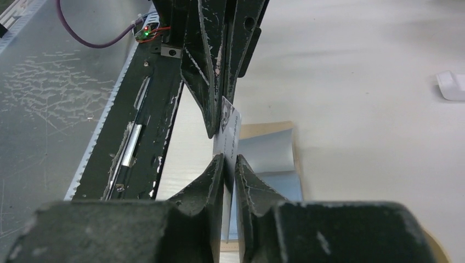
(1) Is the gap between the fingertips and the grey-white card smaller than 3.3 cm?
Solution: yep
